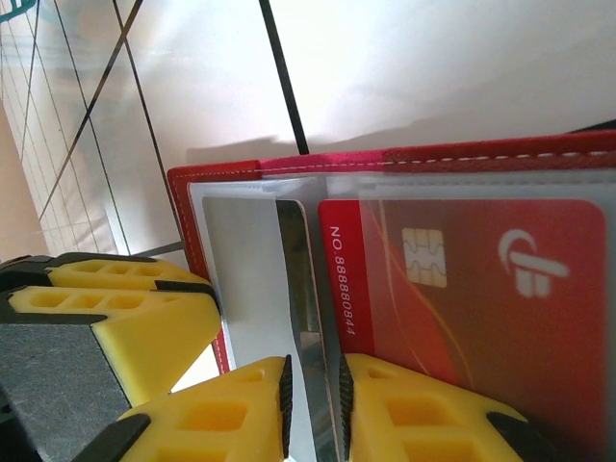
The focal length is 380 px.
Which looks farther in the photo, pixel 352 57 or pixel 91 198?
pixel 91 198

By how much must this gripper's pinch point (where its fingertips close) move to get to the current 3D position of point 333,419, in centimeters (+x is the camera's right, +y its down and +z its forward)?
(0.5, 1.4, 0.6)

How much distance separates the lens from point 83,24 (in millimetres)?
213

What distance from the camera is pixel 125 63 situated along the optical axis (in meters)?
0.178

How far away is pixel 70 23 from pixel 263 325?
0.765 feet

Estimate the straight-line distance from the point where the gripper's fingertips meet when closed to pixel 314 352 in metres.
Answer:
0.006

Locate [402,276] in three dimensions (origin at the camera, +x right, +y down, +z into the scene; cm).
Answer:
(1.8, 0.8, 7.2)

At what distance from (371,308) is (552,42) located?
55mm

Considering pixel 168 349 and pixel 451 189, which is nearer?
pixel 451 189

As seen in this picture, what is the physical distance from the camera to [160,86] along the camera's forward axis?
156 millimetres

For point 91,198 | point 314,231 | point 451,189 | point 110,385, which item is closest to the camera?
point 451,189

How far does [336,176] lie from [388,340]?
36 mm

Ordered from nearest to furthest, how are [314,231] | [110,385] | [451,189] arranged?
[451,189], [314,231], [110,385]

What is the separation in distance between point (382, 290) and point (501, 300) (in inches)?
0.92

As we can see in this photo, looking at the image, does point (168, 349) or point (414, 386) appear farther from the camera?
point (168, 349)

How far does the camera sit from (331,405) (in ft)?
0.322

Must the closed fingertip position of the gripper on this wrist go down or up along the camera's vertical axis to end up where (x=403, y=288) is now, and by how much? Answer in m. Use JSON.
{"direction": "up", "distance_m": 0.024}

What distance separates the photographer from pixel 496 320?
0.201ft

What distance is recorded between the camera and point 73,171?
0.330 m

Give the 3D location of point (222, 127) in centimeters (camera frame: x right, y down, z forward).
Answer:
(-2.8, -3.6, 12.7)

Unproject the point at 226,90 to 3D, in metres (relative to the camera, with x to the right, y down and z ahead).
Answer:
(-0.026, -0.046, 0.120)

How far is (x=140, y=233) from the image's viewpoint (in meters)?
0.226

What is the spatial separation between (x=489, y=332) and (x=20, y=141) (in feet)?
2.330

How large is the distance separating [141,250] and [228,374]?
0.576ft

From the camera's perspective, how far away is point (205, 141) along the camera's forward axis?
0.138 meters

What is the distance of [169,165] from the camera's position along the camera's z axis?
16.8 centimetres

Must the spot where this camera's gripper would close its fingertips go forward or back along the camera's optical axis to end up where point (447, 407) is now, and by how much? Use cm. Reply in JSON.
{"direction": "back", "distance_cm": 2.6}
